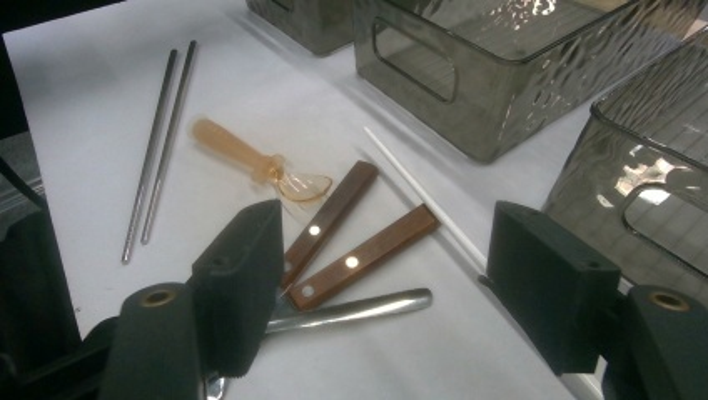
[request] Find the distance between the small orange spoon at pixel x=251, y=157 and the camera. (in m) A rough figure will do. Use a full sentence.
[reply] Seen from the camera, the small orange spoon at pixel x=251, y=157 lies at a depth of 0.25 metres.
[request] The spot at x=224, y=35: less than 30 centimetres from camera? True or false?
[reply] false
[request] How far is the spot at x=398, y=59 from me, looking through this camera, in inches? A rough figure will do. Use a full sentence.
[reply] In camera coordinates, the spot at x=398, y=59 has a depth of 10 inches.
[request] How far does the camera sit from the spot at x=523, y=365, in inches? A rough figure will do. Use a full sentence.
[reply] The spot at x=523, y=365 is at a depth of 7 inches.
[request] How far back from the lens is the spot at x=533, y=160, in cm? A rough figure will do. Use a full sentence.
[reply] The estimated depth of the spot at x=533, y=160 from the camera is 24 centimetres.
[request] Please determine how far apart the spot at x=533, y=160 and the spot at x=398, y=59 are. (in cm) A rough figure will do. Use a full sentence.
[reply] distance from the spot at x=533, y=160 to the spot at x=398, y=59 is roughly 12 centimetres
